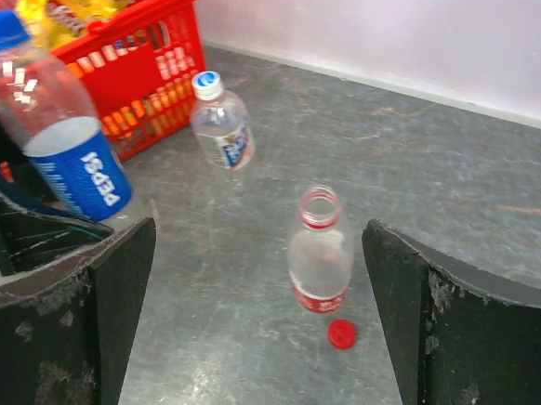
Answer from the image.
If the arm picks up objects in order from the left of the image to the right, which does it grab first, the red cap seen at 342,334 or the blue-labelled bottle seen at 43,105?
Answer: The blue-labelled bottle.
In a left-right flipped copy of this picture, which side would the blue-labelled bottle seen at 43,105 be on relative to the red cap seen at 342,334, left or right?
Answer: Right.
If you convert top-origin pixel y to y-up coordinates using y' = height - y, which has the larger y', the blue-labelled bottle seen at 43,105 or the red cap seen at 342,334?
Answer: The blue-labelled bottle.
